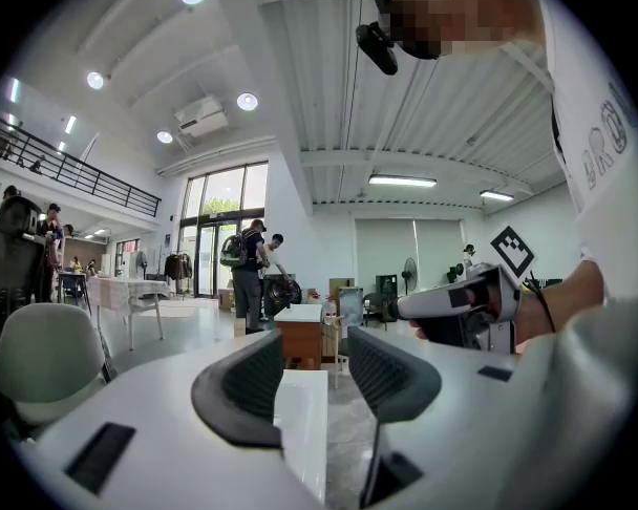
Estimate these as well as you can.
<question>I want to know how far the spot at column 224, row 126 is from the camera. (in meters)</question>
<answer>It's roughly 3.829 m from the lens.</answer>
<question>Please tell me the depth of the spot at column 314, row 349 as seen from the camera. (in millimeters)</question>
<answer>Depth: 1282 mm.</answer>
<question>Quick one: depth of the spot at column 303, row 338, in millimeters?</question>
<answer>That's 1292 mm.</answer>
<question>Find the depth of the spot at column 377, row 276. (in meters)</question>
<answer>Somewhere near 3.539 m.</answer>
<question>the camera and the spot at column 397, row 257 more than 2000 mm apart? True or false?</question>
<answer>True.</answer>
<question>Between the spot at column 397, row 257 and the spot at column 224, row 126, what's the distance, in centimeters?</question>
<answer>Estimated: 671.0 cm.</answer>
